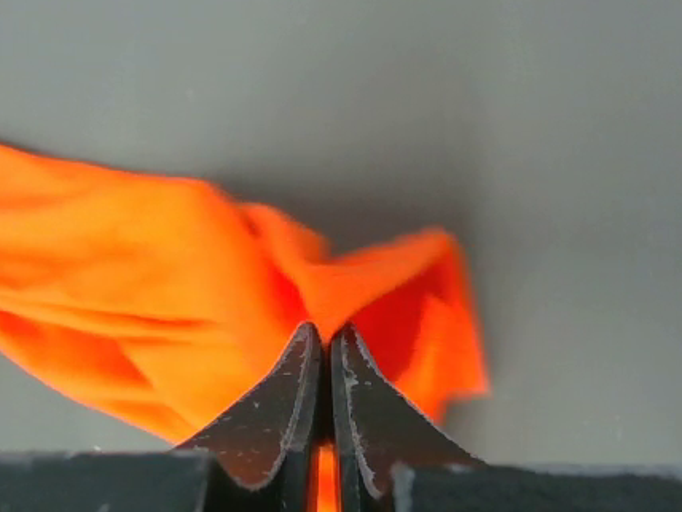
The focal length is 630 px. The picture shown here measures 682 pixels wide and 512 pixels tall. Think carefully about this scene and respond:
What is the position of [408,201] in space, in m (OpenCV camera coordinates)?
(0.033, -0.026, 0.303)

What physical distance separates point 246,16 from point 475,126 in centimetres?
14.6

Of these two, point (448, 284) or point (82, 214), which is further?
point (82, 214)

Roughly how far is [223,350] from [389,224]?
101 mm

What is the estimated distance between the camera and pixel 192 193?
31.7 cm

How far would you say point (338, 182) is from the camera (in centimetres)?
31.7

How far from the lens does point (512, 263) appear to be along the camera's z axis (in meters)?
0.283

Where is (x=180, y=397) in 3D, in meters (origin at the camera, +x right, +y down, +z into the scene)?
(-0.079, 0.070, 0.310)

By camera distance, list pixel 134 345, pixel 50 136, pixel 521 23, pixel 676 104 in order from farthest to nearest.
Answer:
1. pixel 50 136
2. pixel 134 345
3. pixel 521 23
4. pixel 676 104

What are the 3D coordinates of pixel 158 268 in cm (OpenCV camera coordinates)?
(-9.4, 0.7, 32.4)

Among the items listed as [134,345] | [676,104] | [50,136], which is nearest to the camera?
[676,104]

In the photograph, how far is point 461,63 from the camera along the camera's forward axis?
0.298 meters

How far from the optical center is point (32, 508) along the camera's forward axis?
33 mm

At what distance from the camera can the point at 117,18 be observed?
38.0 cm

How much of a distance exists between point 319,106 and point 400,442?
0.265m

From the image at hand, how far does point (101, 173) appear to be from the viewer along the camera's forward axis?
366 millimetres

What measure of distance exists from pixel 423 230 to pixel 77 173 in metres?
0.210

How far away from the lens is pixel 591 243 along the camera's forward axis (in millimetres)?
271

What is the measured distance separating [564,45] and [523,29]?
21 millimetres

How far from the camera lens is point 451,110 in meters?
0.298

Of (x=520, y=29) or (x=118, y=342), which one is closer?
(x=520, y=29)

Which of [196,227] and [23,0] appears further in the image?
[23,0]

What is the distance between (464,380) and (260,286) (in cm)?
10.2
